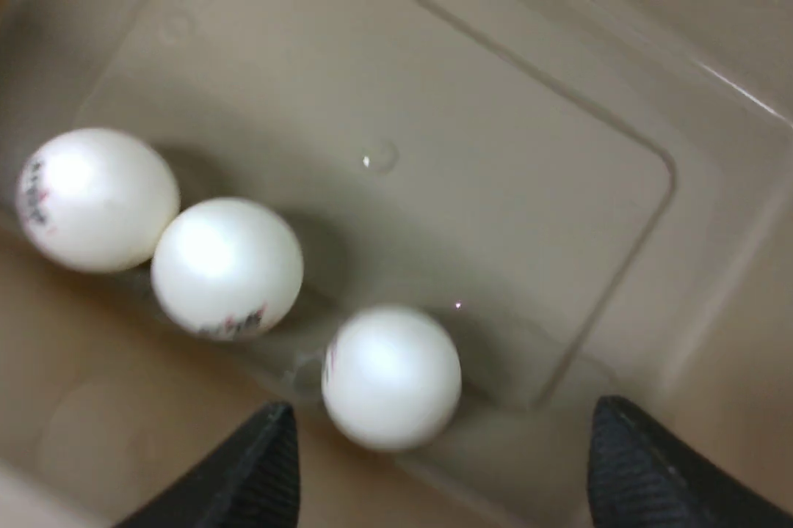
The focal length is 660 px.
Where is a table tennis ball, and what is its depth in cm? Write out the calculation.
Location: (97, 184)
Opposite edges: (29, 159), (159, 238)
Size in pixels = sqrt((159 - 29)^2 + (238 - 159)^2) = 152 px
True size ≈ 3.9 cm
Distance = focal length * true size / size in pixels = 660 * 3.9 / 152 = 16.9 cm
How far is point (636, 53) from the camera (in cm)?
21.5
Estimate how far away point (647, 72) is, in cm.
21.5
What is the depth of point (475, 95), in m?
0.212
